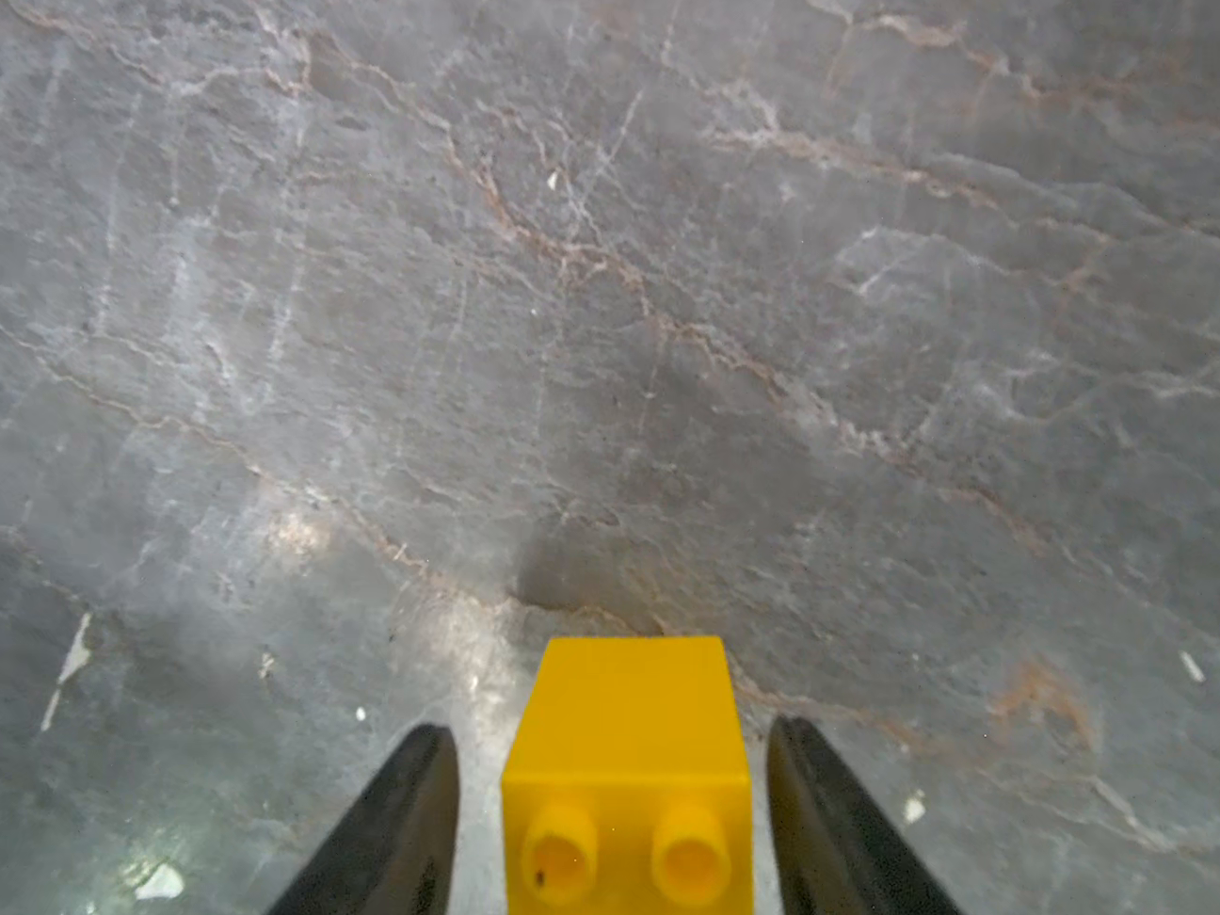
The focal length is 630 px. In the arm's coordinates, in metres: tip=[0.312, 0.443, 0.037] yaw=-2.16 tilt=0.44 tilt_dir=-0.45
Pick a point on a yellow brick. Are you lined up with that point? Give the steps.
Yellow brick: at (630, 702)
Spot straight below the gripper: (615, 753)
Error right in the image ≈ 0.002 m
Error up in the image ≈ 0.007 m
Image right, in the arm's axes = (cos(yaw), sin(yaw)) = (cos(-2.16), sin(-2.16)) = (-0.556, -0.831)
Image up, in the arm's axes = (-sin(yaw), cos(yaw)) = (0.831, -0.556)
Move = error right × image right + error up × image up = 0.002 × (-0.556, -0.831) + 0.007 × (0.831, -0.556) = (0.005, -0.006) m
New position = tip + move = (0.312, 0.443) + (0.005, -0.006) = (0.317, 0.437) m
Distance to move = √(0.005² + (-0.006)²) = 0.008 m
Lined up (within 0.02 m)? 0.008 < 0.02, so yes
